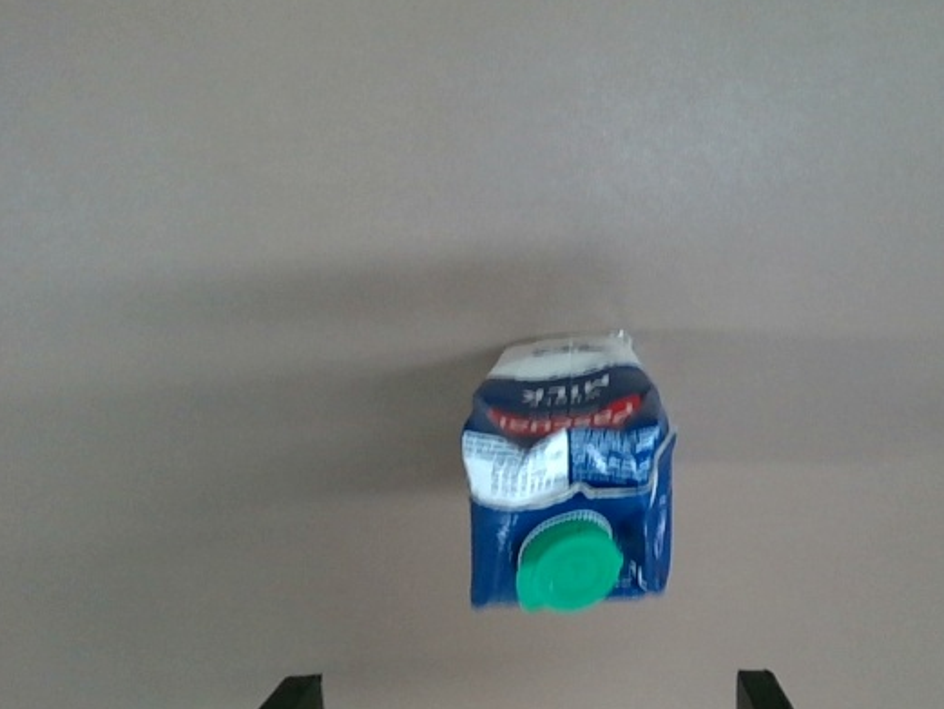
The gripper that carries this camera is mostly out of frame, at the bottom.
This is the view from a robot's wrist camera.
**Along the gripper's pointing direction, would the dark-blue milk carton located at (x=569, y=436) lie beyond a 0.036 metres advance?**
yes

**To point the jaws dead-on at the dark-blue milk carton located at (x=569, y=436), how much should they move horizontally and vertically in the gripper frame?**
0.009 metres to the right / 0.051 metres up

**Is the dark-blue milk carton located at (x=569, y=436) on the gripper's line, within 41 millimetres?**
no

